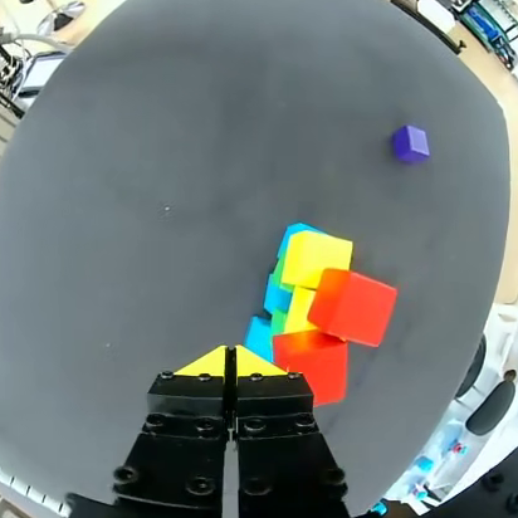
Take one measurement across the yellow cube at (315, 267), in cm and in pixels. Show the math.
True size ≈ 3.0 cm
Endpoints: (312, 288), (322, 233)
Size in pixels = √((322 − 312)² + (288 − 233)²) = 56 px
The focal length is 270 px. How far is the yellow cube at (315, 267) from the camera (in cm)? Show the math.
Depth = focal length × true size ÷ size in pixels = 270 × 3.0 ÷ 56 = 14.5 cm
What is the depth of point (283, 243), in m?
0.22
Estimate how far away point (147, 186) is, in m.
0.21
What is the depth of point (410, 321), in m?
0.23
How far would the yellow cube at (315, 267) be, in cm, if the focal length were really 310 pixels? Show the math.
Depth = focal length × true size ÷ size in pixels = 310 × 3.0 ÷ 56 = 16.6 cm
